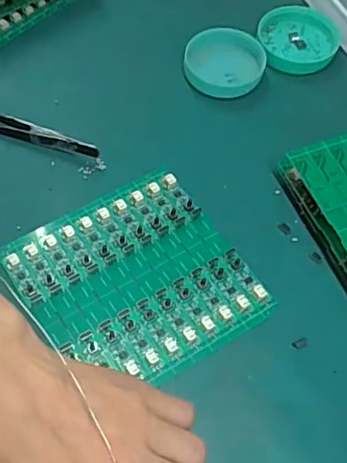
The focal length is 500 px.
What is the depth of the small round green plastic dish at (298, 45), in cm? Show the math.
Edges: (256, 37), (340, 37)
Real size ≈ 7.1 cm
Size in pixels = 340 − 256 = 84 px
Distance = focal length × real size ÷ size in pixels = 500 × 7.1 ÷ 84 = 42.3 cm
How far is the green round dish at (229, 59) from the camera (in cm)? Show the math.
Edges: (182, 63), (266, 63)
Real size ≈ 6.9 cm
Size in pixels = 266 − 182 = 84 px
Distance = focal length × real size ÷ size in pixels = 500 × 6.9 ÷ 84 = 41.1 cm
